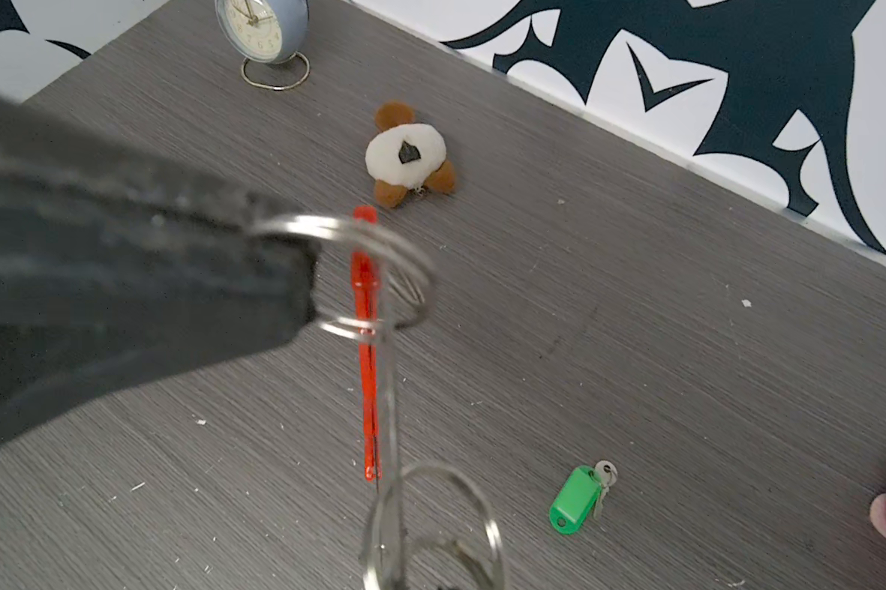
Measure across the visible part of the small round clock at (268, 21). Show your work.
True span ≈ 9.0 cm
Edges: (220, 22), (308, 21)
Span in pixels = √((308 - 220)² + (22 - 21)²) = 88 px
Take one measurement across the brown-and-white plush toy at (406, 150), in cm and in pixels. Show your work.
True span ≈ 7.4 cm
Edges: (366, 161), (443, 141)
Span in pixels = √((443 - 366)² + (161 - 141)²) = 80 px
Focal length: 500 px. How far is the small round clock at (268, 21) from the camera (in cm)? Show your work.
Depth = focal length × true span / span in pixels = 500 × 9.0 / 88 = 51.1 cm
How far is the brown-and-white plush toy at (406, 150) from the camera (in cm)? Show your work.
Depth = focal length × true span / span in pixels = 500 × 7.4 / 80 = 46.2 cm
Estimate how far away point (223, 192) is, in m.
0.061
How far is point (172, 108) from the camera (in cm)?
53.8
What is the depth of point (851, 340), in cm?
41.3
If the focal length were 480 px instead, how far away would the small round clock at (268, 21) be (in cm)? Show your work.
Depth = focal length × true span / span in pixels = 480 × 9.0 / 88 = 49.1 cm
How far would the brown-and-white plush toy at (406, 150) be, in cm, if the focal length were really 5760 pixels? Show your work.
Depth = focal length × true span / span in pixels = 5760 × 7.4 / 80 = 532.8 cm
